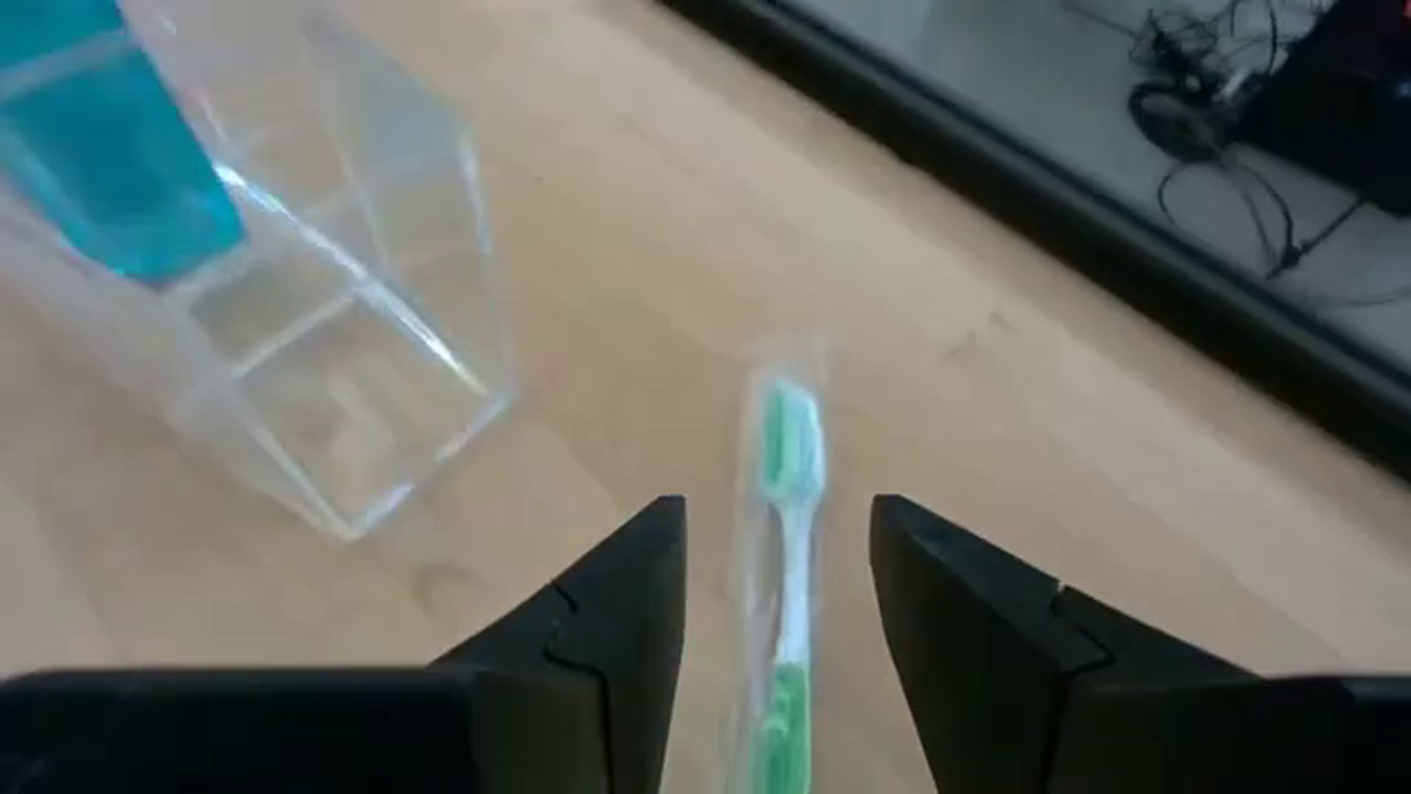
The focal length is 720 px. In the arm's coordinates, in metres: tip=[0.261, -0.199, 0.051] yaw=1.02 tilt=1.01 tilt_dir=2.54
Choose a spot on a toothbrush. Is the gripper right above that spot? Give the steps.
Toothbrush: at (790, 433)
Where the gripper would land: (741, 638)
Offset right in the image ≈ 0.014 m
Offset up in the image ≈ 0.051 m
Image right, in the arm's axes = (cos(yaw), sin(yaw)) = (cos(1.02), sin(1.02)) = (0.523, 0.852)
Image up, in the arm's axes = (-sin(yaw), cos(yaw)) = (-0.852, 0.523)
Move = offset right · image right + offset up · image up = 0.014 · (0.523, 0.852) + 0.051 · (-0.852, 0.523) = (-0.036, 0.039) m
Goal = tip + move = (0.261, -0.199) + (-0.036, 0.039) = (0.225, -0.160) m
Length of the move = √((-0.036)² + 0.039²) = 0.053 m
Lined up (within 0.02 m)? 0.053 ≥ 0.02, so no
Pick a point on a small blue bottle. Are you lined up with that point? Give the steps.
Small blue bottle: at (104, 162)
Where the gripper would land: (741, 638)
Offset right in the image ≈ -0.144 m
Offset up in the image ≈ 0.086 m
Image right, in the arm's axes = (cos(yaw), sin(yaw)) = (cos(1.02), sin(1.02)) = (0.523, 0.852)
Image up, in the arm's axes = (-sin(yaw), cos(yaw)) = (-0.852, 0.523)
Move = offset right · image right + offset up · image up = -0.144 · (0.523, 0.852) + 0.086 · (-0.852, 0.523) = (-0.149, -0.078) m
Goal = tip + move = (0.261, -0.199) + (-0.149, -0.078) = (0.112, -0.277) m
Length of the move = √((-0.149)² + (-0.078)²) = 0.168 m
Lined up (within 0.02 m)? 0.168 ≥ 0.02, so no
